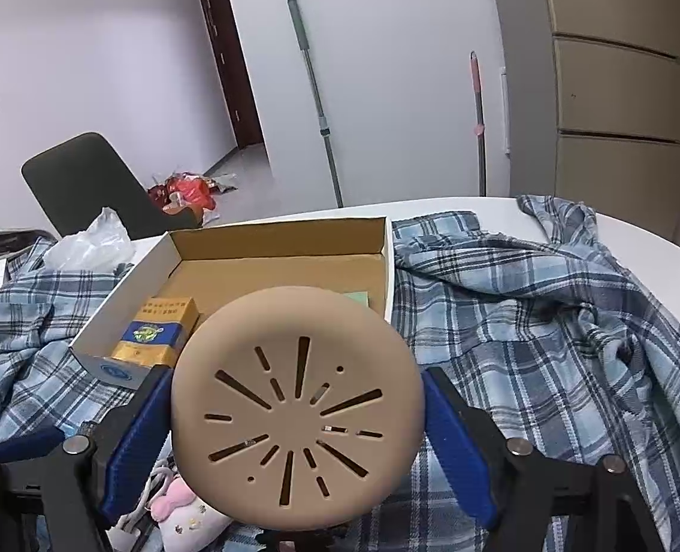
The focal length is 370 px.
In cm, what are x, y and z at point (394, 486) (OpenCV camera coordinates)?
(1.9, 6.5, 10.0)

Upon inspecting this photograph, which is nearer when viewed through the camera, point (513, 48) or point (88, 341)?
point (88, 341)

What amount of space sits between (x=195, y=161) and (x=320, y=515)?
11.571 feet

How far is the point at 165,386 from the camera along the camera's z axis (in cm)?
9.6

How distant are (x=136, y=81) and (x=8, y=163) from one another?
1.394m

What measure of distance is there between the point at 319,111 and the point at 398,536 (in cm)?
132.7

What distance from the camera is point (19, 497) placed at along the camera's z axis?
45 millimetres

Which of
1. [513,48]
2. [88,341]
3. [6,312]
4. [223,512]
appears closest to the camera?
[223,512]

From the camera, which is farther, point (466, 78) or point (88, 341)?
point (466, 78)

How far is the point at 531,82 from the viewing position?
884 mm

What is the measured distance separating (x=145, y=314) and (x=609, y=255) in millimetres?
410

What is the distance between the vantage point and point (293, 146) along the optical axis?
1361mm

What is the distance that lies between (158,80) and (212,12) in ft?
4.718

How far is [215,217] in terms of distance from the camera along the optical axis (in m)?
2.519

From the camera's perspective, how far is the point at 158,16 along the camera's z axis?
238.7 cm

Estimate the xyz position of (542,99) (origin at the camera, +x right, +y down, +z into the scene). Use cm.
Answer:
(59.1, -49.0, 84.3)

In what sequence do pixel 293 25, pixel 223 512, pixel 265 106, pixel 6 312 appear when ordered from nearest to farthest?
pixel 223 512, pixel 6 312, pixel 293 25, pixel 265 106

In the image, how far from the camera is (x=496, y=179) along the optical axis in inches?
53.02

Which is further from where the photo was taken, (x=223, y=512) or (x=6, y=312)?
(x=6, y=312)

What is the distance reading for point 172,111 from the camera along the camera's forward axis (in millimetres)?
2744

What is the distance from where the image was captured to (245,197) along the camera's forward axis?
2746 mm

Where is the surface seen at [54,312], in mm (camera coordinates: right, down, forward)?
(-298, 41, 301)

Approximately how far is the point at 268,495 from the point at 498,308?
0.219m
